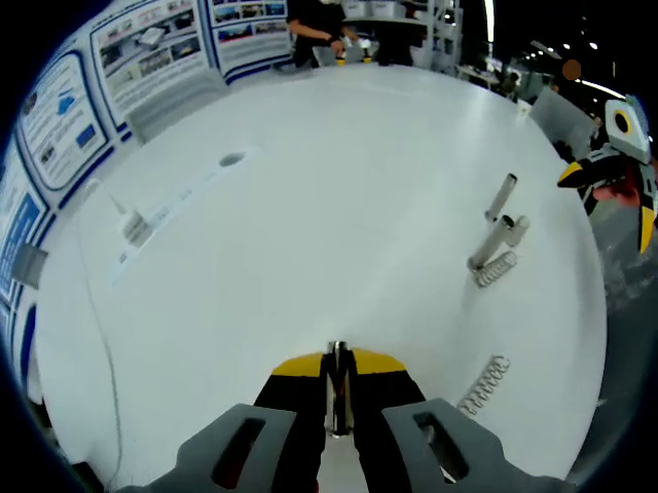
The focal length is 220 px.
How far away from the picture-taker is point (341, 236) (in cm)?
18.6

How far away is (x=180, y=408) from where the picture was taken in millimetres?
102

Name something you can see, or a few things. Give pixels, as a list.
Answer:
- slim metal pin (336,397)

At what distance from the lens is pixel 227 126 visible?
0.38 m

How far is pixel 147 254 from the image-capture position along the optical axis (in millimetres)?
187

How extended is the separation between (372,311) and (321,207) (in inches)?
4.34

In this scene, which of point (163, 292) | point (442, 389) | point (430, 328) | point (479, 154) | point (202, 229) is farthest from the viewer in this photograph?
point (479, 154)

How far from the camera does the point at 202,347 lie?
13.2 cm

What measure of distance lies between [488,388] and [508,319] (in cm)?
6.0

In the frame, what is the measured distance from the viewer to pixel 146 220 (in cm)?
22.2

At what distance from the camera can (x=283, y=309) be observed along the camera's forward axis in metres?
0.15

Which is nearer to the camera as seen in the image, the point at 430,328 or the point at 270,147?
the point at 430,328

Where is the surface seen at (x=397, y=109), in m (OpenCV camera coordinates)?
(0.137, -0.302, 0.377)

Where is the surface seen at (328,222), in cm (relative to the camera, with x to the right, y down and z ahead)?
(-0.4, -2.6, 19.5)

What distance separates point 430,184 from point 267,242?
186mm

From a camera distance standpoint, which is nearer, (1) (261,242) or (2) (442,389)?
(2) (442,389)

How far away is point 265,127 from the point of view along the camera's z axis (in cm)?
34.2

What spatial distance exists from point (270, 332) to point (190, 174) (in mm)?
285
